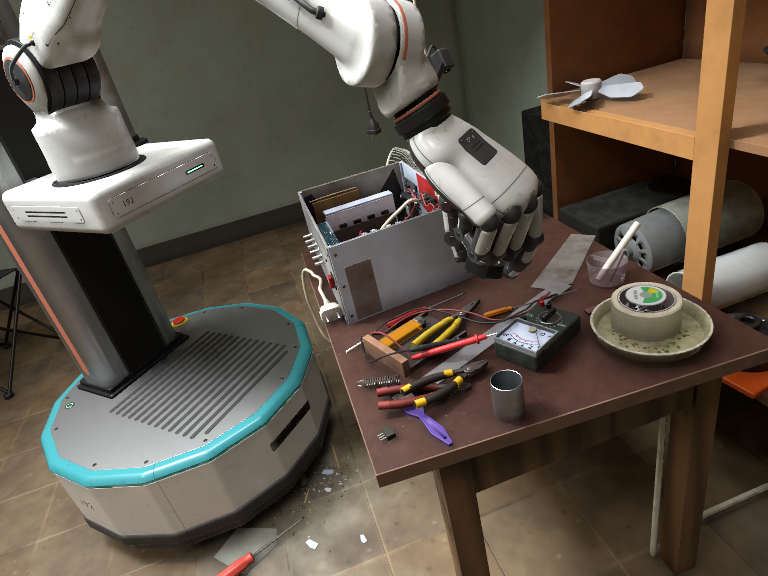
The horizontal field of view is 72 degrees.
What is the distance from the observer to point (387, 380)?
691 mm

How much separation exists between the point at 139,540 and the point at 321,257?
0.71m

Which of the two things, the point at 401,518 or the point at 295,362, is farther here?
the point at 295,362

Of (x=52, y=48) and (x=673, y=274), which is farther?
(x=673, y=274)

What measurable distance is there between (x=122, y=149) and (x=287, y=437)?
0.66 metres

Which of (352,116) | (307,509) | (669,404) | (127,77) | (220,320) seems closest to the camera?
(669,404)

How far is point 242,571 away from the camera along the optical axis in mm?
1067

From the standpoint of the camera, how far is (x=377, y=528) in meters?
1.10

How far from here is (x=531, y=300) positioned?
802 mm

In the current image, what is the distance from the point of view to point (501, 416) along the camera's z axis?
23.75 inches

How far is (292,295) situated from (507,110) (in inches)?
49.44

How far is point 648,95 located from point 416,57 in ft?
2.63

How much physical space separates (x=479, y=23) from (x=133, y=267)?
1.87 meters

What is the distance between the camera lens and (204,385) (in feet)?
3.96

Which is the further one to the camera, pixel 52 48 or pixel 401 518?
pixel 401 518

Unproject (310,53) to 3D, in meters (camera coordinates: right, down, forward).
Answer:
(-0.338, -1.077, 2.437)

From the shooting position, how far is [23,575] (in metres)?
1.18

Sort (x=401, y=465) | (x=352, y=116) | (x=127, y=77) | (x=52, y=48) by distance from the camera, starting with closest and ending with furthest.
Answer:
1. (x=401, y=465)
2. (x=52, y=48)
3. (x=127, y=77)
4. (x=352, y=116)

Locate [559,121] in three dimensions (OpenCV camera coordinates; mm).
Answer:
(399, -379, 1206)

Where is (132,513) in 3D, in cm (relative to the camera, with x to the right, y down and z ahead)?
(-50.0, 44.8, 105.5)

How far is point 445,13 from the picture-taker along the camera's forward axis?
8.303ft

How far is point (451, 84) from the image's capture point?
268.4 cm

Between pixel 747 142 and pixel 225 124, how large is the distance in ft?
7.12
